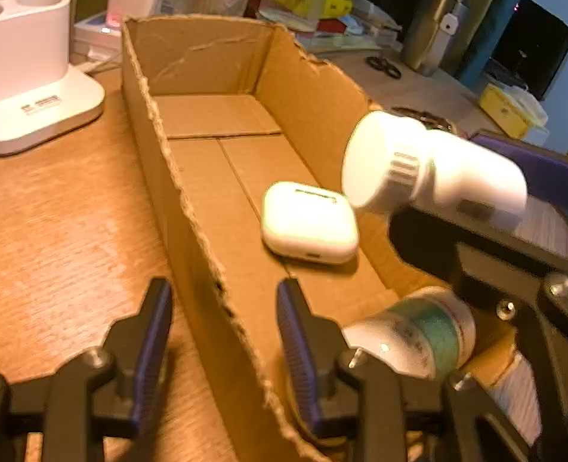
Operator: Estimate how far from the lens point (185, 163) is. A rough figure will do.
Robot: 21 cm
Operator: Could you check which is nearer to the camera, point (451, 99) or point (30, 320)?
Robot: point (30, 320)
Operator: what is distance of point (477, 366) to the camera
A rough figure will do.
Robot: 13 cm
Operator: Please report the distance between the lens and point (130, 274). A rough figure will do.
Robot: 15 cm
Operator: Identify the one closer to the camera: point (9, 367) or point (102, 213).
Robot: point (9, 367)
